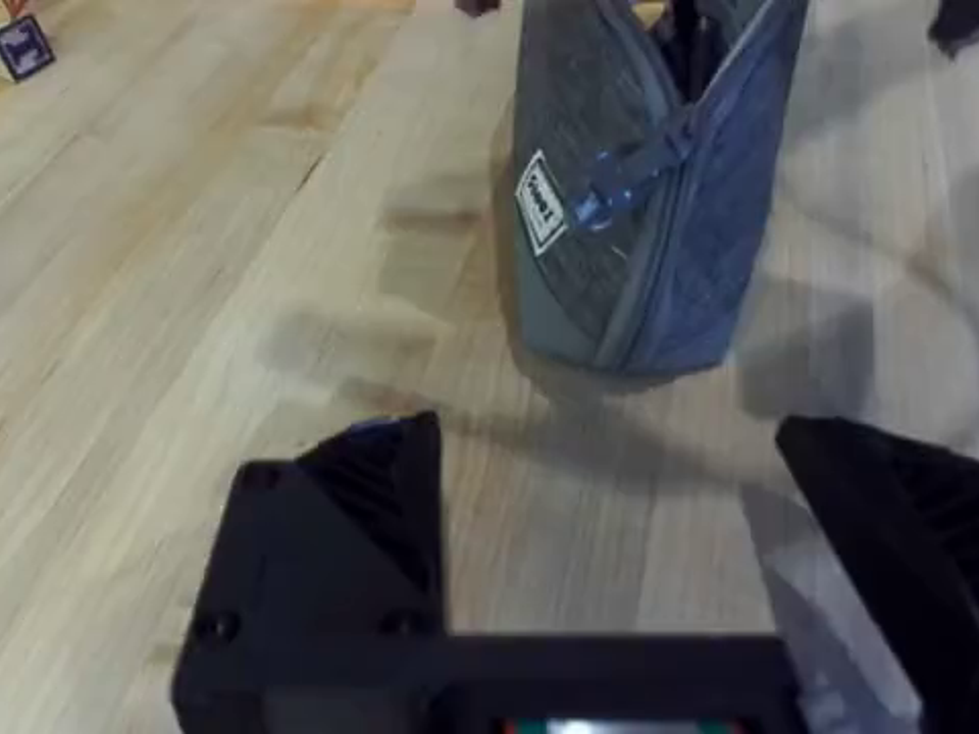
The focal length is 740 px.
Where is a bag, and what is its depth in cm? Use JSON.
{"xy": [649, 102], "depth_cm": 22.1}
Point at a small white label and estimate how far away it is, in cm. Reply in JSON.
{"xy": [537, 192], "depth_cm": 26.9}
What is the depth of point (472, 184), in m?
0.344
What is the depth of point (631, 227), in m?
0.223
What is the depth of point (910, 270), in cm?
29.4
